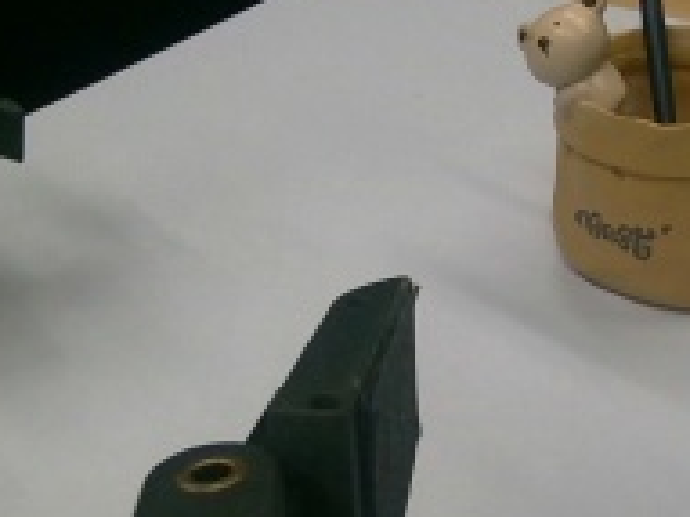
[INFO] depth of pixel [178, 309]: 0.356 m
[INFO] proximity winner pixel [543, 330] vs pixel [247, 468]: Pixel [247, 468]
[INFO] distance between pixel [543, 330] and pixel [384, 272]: 0.080 m
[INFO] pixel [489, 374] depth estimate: 0.275 m
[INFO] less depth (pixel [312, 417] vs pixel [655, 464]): Pixel [312, 417]
